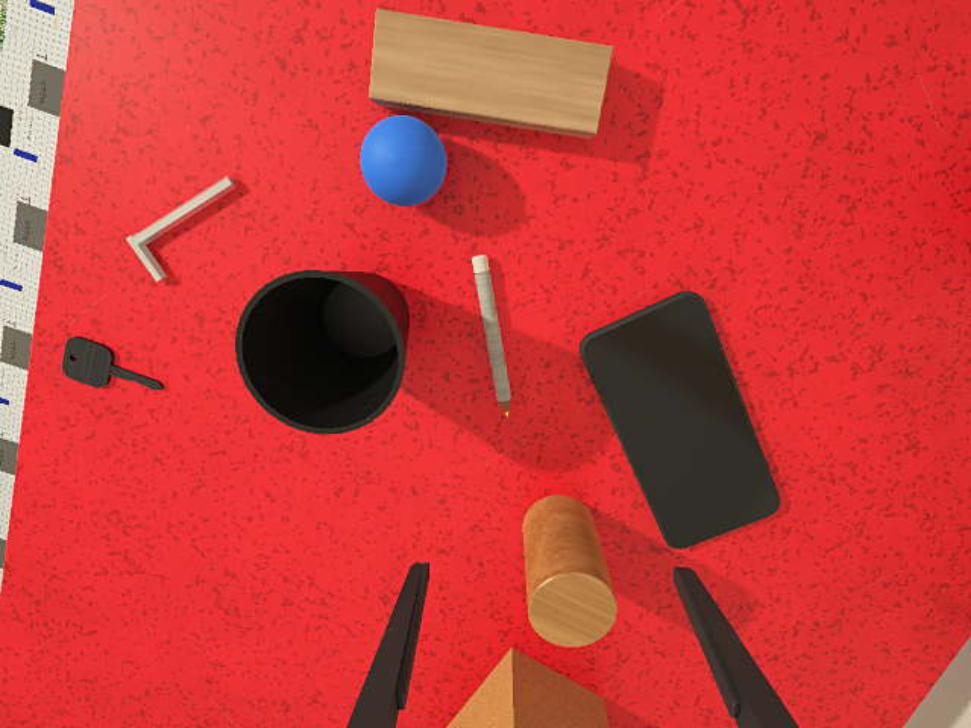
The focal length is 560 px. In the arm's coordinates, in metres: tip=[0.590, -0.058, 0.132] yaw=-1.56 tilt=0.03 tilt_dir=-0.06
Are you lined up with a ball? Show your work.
Ball: at (402, 161)
Going straight down, the gripper lands at: (522, 357)
Gap right in the picture ~ -0.058 m
Gap up in the picture ~ 0.106 m
Picture right, in the arm's axes = (cos(yaw), sin(yaw)) = (cos(-1.56), sin(-1.56)) = (0.011, -1.000)
Picture up, in the arm's axes = (-sin(yaw), cos(yaw)) = (1.000, 0.011)
Move = gap right * picture right + gap up * picture up = -0.058 * (0.011, -1.000) + 0.106 * (1.000, 0.011) = (0.105, 0.059) m
New position = tip + move = (0.590, -0.058) + (0.105, 0.059) = (0.695, 0.001) m
Length of the move = sqrt(0.105**2 + 0.059**2) = 0.120 m
Lined up (within 0.02 m)? 0.120 >= 0.02, so no
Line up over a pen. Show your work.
Pen: at (492, 331)
Going straight down, the gripper lands at: (522, 357)
Gap right in the picture ~ -0.018 m
Gap up in the picture ~ 0.017 m
Picture right, in the arm's axes = (cos(yaw), sin(yaw)) = (cos(-1.56), sin(-1.56)) = (0.011, -1.000)
Picture up, in the arm's axes = (-sin(yaw), cos(yaw)) = (1.000, 0.011)
Move = gap right * picture right + gap up * picture up = -0.018 * (0.011, -1.000) + 0.017 * (1.000, 0.011) = (0.017, 0.018) m
New position = tip + move = (0.590, -0.058) + (0.017, 0.018) = (0.607, -0.040) m
Length of the move = sqrt(0.017**2 + 0.018**2) = 0.025 m
Lined up before moving (within 0.02 m)? 0.025 >= 0.02, so no
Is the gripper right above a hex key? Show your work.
Hex key: at (175, 220)
Going straight down, the gripper lands at: (522, 357)
Gap right in the picture ~ -0.190 m
Gap up in the picture ~ 0.079 m
Picture right, in the arm's axes = (cos(yaw), sin(yaw)) = (cos(-1.56), sin(-1.56)) = (0.011, -1.000)
Picture up, in the arm's axes = (-sin(yaw), cos(yaw)) = (1.000, 0.011)
Move = gap right * picture right + gap up * picture up = -0.190 * (0.011, -1.000) + 0.079 * (1.000, 0.011) = (0.077, 0.191) m
New position = tip + move = (0.590, -0.058) + (0.077, 0.191) = (0.667, 0.133) m
Length of the move = sqrt(0.077**2 + 0.191**2) = 0.206 m
Lined up (within 0.02 m)? 0.206 >= 0.02, so no
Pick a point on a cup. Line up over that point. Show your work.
Cup: at (323, 348)
Going straight down, the gripper lands at: (522, 357)
Gap right in the picture ~ -0.112 m
Gap up in the picture ~ 0.010 m
Picture right, in the arm's axes = (cos(yaw), sin(yaw)) = (cos(-1.56), sin(-1.56)) = (0.011, -1.000)
Picture up, in the arm's axes = (-sin(yaw), cos(yaw)) = (1.000, 0.011)
Move = gap right * picture right + gap up * picture up = -0.112 * (0.011, -1.000) + 0.010 * (1.000, 0.011) = (0.009, 0.112) m
New position = tip + move = (0.590, -0.058) + (0.009, 0.112) = (0.599, 0.054) m
Length of the move = sqrt(0.009**2 + 0.112**2) = 0.112 m
Lined up before moving (within 0.02 m)? 0.112 >= 0.02, so no
